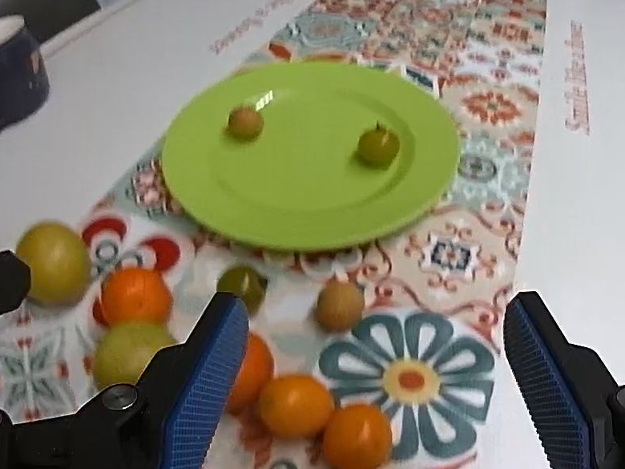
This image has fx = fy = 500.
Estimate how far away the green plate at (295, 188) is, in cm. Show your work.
Physical size ≈ 21.2 cm
Edges: (162, 156), (457, 156)
Size in pixels = 457 - 162 = 295 px
Distance = focal length * physical size / size in pixels = 500 * 21.2 / 295 = 35.9 cm
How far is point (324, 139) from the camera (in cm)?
38.0
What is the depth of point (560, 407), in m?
0.078
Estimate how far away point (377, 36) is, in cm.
53.6
